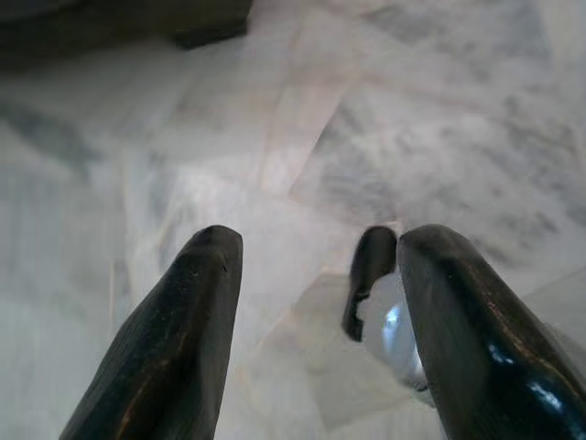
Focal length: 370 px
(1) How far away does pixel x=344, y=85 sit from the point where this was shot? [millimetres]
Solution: 650 mm
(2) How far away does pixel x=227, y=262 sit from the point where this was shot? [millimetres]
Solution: 80 mm
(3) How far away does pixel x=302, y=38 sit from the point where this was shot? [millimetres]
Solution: 680 mm
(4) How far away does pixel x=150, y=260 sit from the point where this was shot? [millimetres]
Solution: 650 mm
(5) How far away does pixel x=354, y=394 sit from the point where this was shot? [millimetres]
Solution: 602 mm
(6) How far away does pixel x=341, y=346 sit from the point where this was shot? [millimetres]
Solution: 608 mm
